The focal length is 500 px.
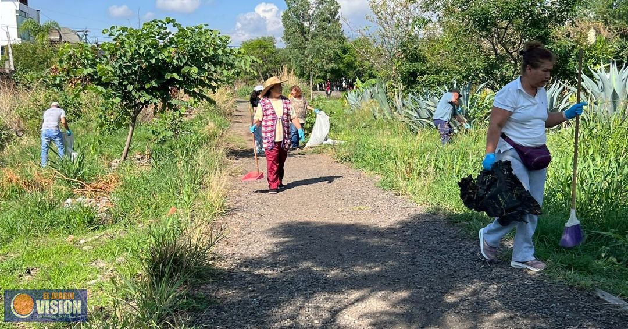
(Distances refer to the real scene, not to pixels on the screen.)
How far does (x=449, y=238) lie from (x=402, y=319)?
1789mm

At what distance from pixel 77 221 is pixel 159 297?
343cm

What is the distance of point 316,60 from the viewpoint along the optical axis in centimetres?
3850

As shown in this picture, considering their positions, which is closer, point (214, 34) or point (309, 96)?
point (214, 34)

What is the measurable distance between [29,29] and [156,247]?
4990 centimetres

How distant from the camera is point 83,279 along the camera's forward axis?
13.7 ft

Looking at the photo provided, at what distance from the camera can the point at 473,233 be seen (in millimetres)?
4742

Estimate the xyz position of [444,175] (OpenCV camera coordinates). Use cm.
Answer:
(173, 15, 665)

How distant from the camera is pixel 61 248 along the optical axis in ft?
17.0

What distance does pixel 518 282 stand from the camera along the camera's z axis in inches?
144

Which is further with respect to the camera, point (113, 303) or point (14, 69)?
point (14, 69)

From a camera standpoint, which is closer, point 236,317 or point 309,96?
point 236,317

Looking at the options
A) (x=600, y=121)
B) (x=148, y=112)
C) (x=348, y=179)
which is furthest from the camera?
(x=148, y=112)

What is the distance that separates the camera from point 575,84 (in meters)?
10.0

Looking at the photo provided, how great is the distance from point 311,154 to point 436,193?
5159 millimetres

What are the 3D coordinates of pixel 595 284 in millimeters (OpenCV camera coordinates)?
(1968, 837, 3510)

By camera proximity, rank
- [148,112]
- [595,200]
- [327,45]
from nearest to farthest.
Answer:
[595,200] < [148,112] < [327,45]

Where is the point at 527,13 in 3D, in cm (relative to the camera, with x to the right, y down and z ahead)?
(416, -293, 978)

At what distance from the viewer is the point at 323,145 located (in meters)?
11.6

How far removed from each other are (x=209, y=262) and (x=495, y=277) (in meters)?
2.22

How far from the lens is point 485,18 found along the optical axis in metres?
9.80

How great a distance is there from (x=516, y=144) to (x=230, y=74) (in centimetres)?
663

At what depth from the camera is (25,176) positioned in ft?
25.4
